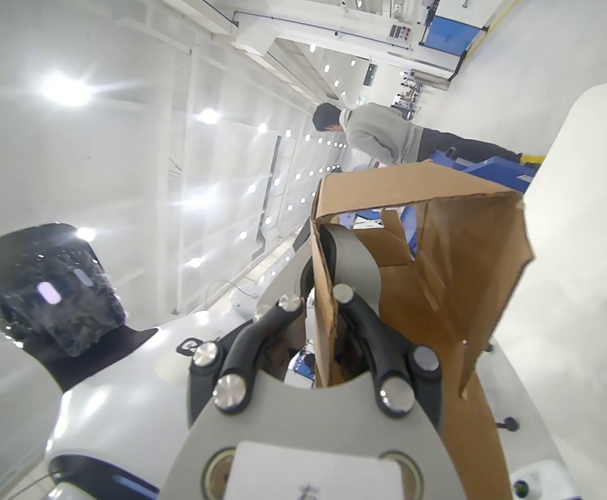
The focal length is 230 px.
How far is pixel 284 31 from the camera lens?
436.0 centimetres

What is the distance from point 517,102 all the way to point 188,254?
5.479 m

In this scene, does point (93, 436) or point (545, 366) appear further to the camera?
point (545, 366)

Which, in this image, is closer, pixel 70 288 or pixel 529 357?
pixel 70 288

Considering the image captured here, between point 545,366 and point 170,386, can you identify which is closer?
point 170,386

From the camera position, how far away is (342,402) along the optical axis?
5.6 cm

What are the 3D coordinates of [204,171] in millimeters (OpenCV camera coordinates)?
(-2083, -1360, 4493)

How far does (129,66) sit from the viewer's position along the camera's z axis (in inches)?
115.75

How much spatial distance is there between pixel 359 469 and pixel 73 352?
0.448 metres

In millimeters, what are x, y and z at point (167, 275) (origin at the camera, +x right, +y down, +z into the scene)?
(-2742, 719, 4303)

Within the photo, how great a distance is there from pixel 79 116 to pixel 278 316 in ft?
13.868

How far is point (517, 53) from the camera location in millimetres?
2470

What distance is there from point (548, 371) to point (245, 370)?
54.8 cm

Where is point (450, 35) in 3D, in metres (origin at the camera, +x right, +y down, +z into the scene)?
(2.906, -4.179, 4.383)

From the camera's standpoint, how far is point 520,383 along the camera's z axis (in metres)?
0.392

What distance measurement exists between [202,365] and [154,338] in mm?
345

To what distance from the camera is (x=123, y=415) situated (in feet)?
0.754

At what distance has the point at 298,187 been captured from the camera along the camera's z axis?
7516 millimetres

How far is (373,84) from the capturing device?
6.583 m

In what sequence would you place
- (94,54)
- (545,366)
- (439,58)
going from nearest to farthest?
(545,366) < (94,54) < (439,58)

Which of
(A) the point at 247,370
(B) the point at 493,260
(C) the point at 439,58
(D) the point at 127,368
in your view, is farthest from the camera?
(C) the point at 439,58

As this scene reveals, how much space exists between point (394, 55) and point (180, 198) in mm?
5571

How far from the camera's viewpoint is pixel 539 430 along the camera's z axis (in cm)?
31.8
